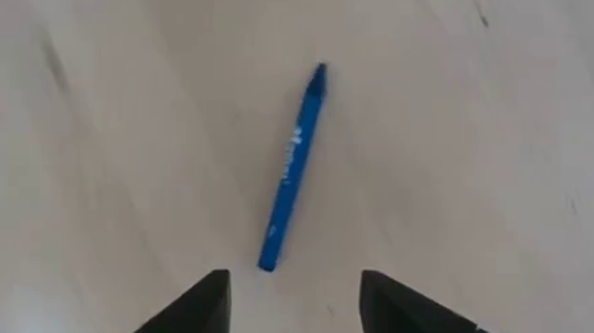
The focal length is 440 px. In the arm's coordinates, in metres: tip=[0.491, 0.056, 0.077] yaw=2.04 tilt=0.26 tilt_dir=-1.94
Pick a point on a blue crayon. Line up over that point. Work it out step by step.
Blue crayon: at (293, 169)
Where the gripper would land: (313, 223)
Error right in the image ≈ -0.008 m
Error up in the image ≈ 0.023 m
Image right, in the arm's axes = (cos(yaw), sin(yaw)) = (cos(2.04), sin(2.04)) = (-0.452, 0.892)
Image up, in the arm's axes = (-sin(yaw), cos(yaw)) = (-0.892, -0.452)
Move = error right × image right + error up × image up = -0.008 × (-0.452, 0.892) + 0.023 × (-0.892, -0.452) = (-0.017, -0.018) m
Target = tip + move = (0.491, 0.056) + (-0.017, -0.018) = (0.474, 0.038) m
Length of the move = √((-0.017)² + (-0.018)²) = 0.025 m
Lined up before moving (within 0.02 m)? 0.025 ≥ 0.02, so no
